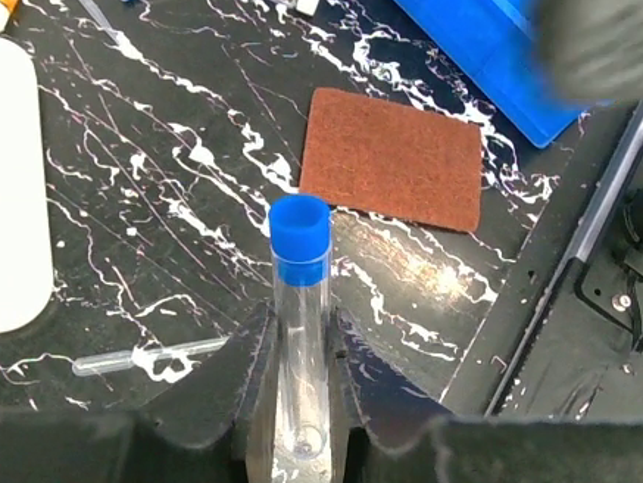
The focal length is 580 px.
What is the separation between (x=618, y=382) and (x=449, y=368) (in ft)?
0.470

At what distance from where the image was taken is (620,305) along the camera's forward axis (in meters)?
0.474

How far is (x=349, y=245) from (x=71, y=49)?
267 millimetres

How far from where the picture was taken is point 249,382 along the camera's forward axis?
0.092 metres

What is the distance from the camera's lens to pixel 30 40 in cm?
43.9

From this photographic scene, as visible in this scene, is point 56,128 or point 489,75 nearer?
point 56,128

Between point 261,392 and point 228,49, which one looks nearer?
point 261,392

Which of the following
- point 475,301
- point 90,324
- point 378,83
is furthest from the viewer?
point 378,83

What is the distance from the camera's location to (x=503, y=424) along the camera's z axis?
3.4cm

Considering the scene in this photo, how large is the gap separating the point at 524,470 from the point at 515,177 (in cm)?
50.1

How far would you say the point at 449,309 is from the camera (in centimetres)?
45.0

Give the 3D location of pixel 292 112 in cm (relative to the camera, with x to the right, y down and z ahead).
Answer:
(-2.4, -10.6, 47.1)

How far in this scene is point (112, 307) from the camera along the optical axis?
392 mm

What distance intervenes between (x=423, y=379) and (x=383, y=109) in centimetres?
22.0

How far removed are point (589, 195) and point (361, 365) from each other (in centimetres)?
48.7

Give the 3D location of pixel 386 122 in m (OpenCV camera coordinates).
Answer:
(0.053, -0.098, 0.477)

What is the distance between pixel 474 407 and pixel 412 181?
0.593 ft

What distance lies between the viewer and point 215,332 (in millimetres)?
404

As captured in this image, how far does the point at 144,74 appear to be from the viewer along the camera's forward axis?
452mm

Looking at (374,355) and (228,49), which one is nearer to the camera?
(374,355)

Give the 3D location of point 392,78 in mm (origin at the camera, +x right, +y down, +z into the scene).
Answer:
(62, -142, 505)

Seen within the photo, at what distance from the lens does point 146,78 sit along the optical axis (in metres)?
0.451

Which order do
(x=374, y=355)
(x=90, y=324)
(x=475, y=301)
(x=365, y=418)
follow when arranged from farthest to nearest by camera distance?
(x=475, y=301) → (x=90, y=324) → (x=374, y=355) → (x=365, y=418)
